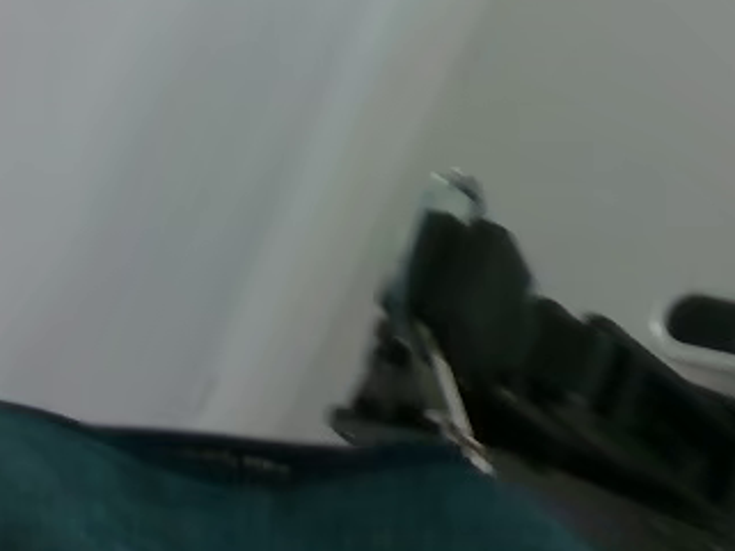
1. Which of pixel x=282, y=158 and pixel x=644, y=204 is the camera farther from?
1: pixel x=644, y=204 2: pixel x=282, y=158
1: pixel x=644, y=204
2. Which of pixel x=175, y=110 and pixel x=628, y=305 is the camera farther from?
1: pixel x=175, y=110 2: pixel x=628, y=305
2: pixel x=628, y=305
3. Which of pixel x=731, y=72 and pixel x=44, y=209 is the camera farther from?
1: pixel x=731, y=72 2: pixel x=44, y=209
1: pixel x=731, y=72
